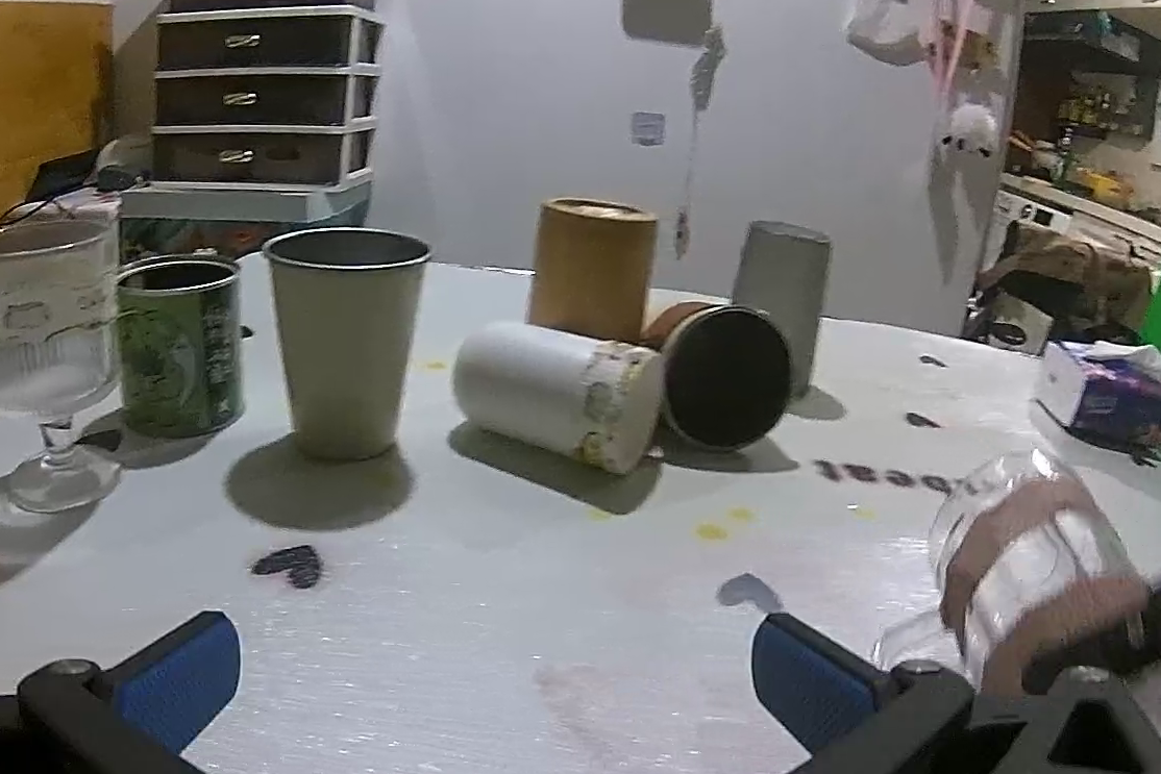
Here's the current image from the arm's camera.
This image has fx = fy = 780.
<question>how long the white cup at (587,399) in real life
Answer in centimetres. Answer in JSON.</question>
<answer>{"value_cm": 10.9}</answer>
<question>depth from camera for the grey cup at (343,286)
Answer in centimetres. Answer in JSON.</question>
<answer>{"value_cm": 34.2}</answer>
<question>Which is nearer to the camera, would you say: the tissue pack or the white cup at (587,399)? Answer in JSON.</question>
<answer>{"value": "white cup"}</answer>
<question>I'm curious how wide the white cup at (587,399) is. Answer in centimetres. Answer in JSON.</question>
<answer>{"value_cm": 6.0}</answer>
<question>Compute the norm of the vector from the white cup at (587,399) to the tissue pack at (1113,395). Answer in centimetres. Answer in JSON.</question>
<answer>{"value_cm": 48.2}</answer>
